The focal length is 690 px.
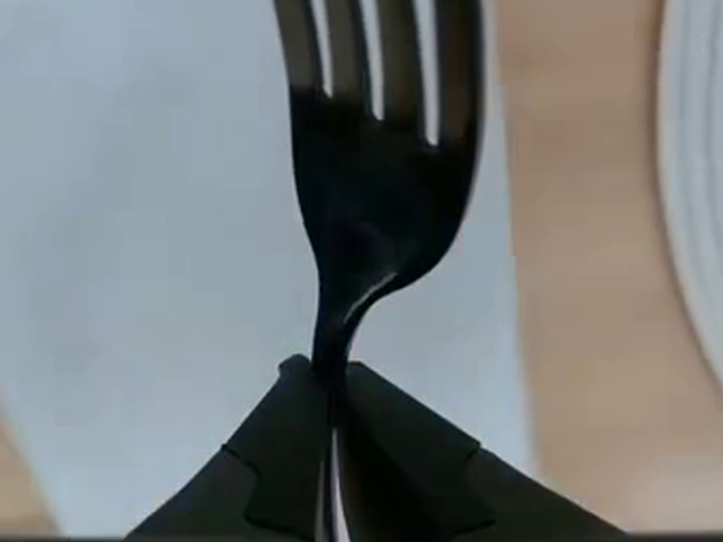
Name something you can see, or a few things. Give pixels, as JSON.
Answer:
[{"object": "fork", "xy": [365, 94]}]

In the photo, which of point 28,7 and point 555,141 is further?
point 555,141

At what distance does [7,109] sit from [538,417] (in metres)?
0.147

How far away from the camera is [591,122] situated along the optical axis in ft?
0.500

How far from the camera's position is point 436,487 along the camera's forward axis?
67 millimetres

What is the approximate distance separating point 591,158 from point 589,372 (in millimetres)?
58

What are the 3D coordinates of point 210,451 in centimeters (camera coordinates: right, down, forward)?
(-3.7, 4.3, 16.3)

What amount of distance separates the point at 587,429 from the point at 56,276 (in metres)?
0.143

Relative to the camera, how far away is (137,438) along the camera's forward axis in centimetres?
15.7

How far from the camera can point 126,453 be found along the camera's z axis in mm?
158

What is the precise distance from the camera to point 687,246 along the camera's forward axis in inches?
6.81

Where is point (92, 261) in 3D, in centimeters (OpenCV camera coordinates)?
(-5.5, -0.2, 13.6)

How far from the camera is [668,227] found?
0.169m

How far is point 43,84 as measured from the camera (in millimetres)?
119

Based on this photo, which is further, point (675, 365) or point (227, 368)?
point (675, 365)

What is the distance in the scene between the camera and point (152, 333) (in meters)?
0.146

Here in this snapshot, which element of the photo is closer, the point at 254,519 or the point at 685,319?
the point at 254,519

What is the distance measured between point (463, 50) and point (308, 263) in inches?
2.06
